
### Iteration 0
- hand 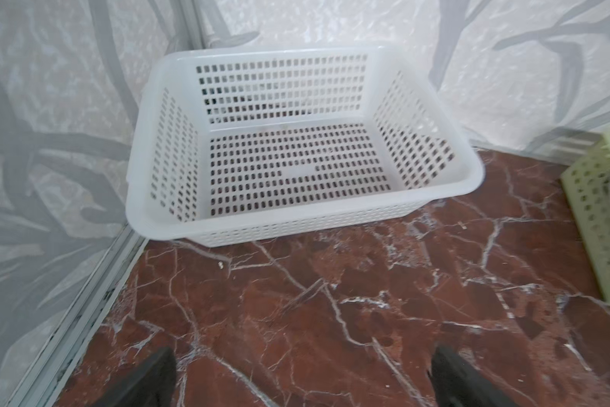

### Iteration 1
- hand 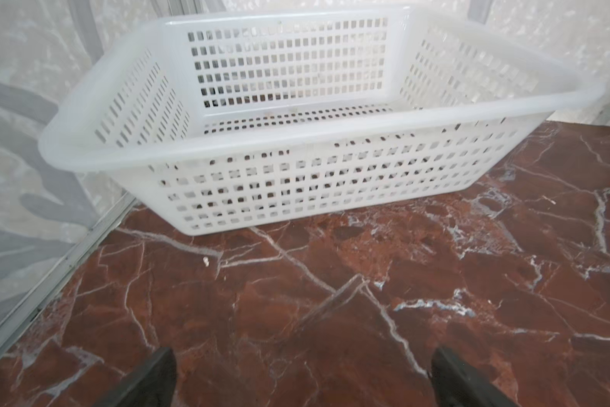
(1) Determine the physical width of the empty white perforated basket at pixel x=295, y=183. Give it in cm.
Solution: 33.4 centimeters
